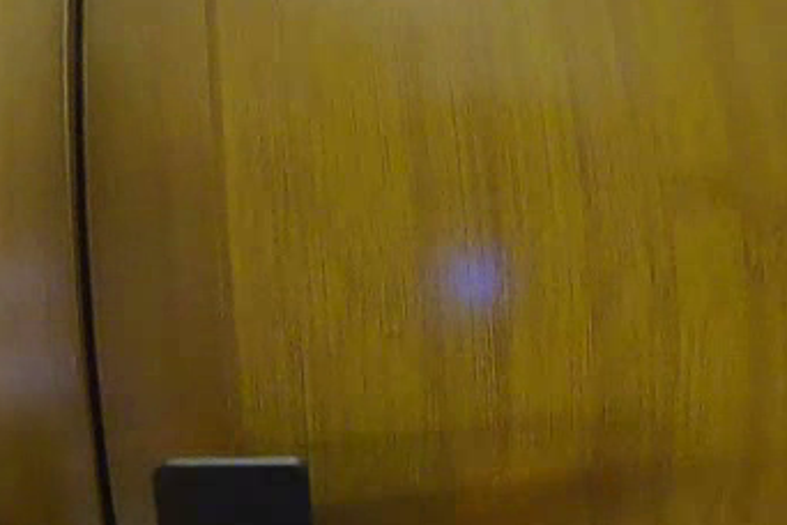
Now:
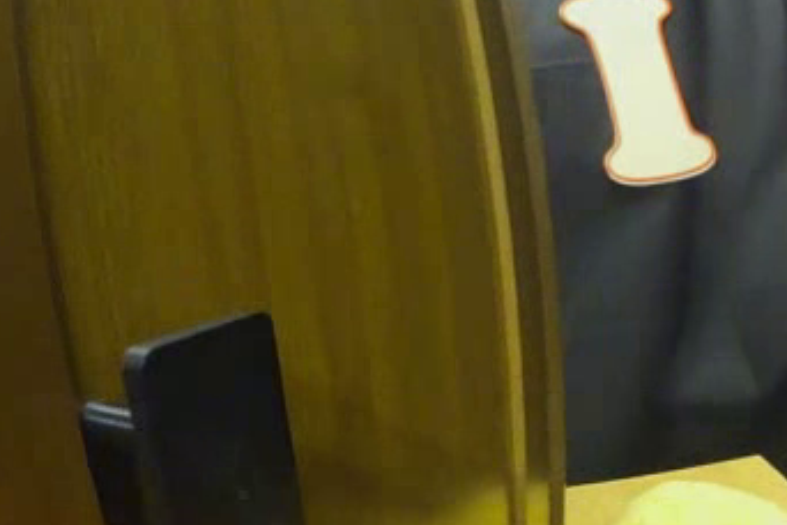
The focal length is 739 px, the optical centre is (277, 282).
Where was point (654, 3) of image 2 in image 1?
out of view
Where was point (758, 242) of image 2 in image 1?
out of view
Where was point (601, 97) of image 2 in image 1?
hidden
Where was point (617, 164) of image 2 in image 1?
hidden
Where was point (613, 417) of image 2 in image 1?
out of view
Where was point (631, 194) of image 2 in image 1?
hidden
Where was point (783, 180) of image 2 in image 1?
out of view
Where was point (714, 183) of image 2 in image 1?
out of view
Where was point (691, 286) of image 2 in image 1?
out of view
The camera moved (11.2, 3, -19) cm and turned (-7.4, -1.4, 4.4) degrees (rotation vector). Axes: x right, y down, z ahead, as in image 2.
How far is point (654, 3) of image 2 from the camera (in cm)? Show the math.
Match in image 1: out of view, so can't triangulate
Depth ≈ 95.3 cm
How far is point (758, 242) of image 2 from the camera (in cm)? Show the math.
Match in image 1: out of view, so can't triangulate
Depth ≈ 93.9 cm
